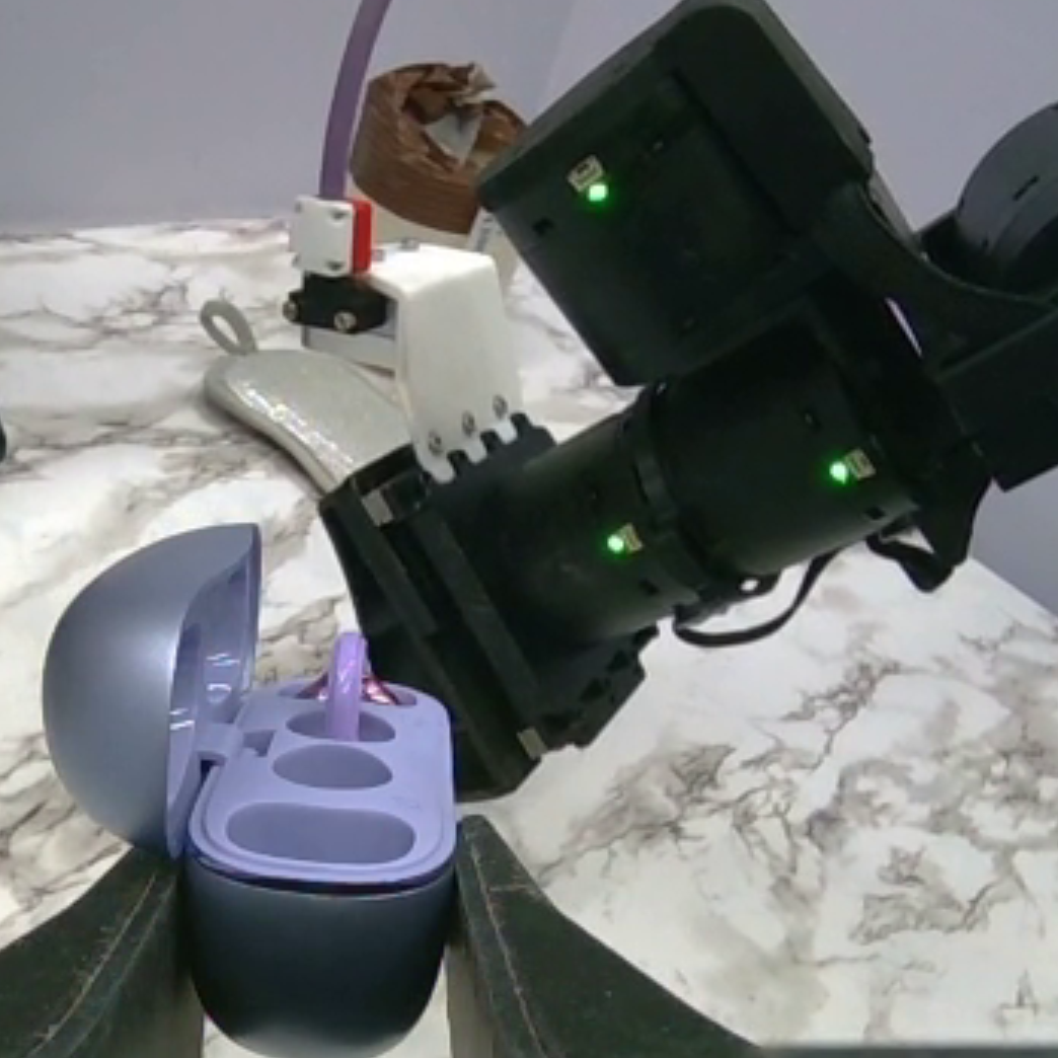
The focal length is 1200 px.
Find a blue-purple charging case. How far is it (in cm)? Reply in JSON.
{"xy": [314, 840], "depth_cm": 12.1}
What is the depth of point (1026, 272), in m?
0.229
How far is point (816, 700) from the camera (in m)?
0.556
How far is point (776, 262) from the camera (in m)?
0.241
